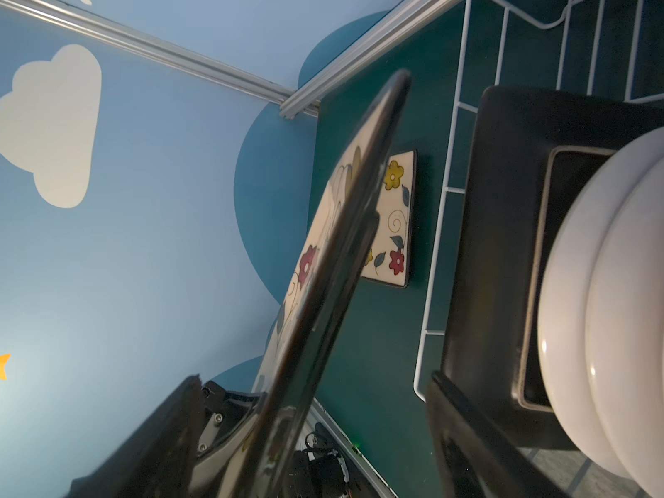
From where this photo was taken, how far away is point x=514, y=181? Reply in plain English.

From the look of it, point x=514, y=181 is 163 millimeters from the camera.

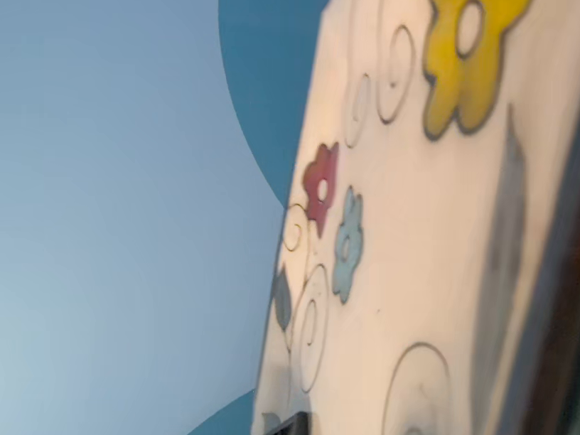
From where this photo was taken, how far away is point x=385, y=377? Reply in plain English.

From the look of it, point x=385, y=377 is 103 millimeters from the camera.

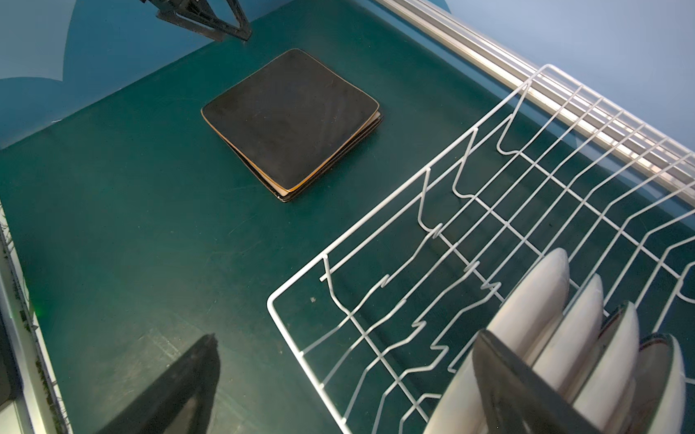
From where this photo was taken, how far away is point x=608, y=33? Reply in plain English.

From the look of it, point x=608, y=33 is 344 millimeters from the camera.

